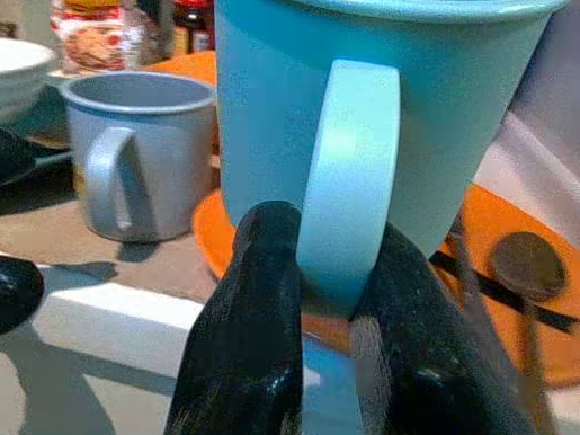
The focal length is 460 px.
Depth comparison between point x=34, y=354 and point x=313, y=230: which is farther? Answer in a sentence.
Of point x=34, y=354 and point x=313, y=230, the one with the larger depth is point x=34, y=354.
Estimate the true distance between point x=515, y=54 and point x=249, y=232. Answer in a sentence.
Between point x=515, y=54 and point x=249, y=232, the distance is 71 millimetres.
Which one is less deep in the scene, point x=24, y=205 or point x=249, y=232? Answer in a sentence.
For point x=24, y=205 versus point x=249, y=232, closer to the camera is point x=249, y=232.
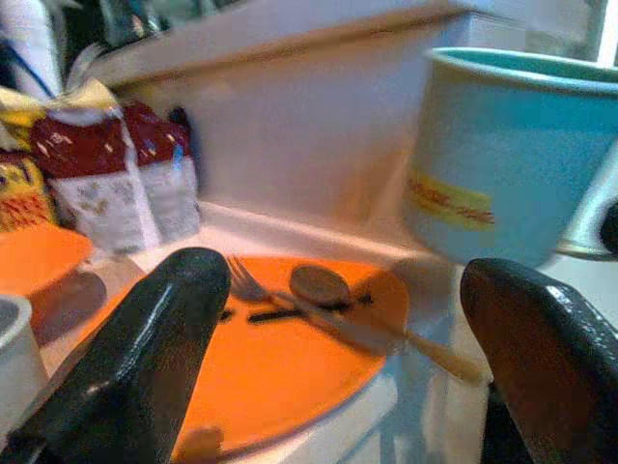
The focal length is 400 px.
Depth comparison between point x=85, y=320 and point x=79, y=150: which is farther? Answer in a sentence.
Of point x=85, y=320 and point x=79, y=150, the one with the larger depth is point x=79, y=150.
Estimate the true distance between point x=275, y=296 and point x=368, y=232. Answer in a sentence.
Between point x=275, y=296 and point x=368, y=232, the distance is 103 millimetres.
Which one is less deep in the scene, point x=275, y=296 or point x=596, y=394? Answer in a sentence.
For point x=275, y=296 versus point x=596, y=394, closer to the camera is point x=596, y=394.
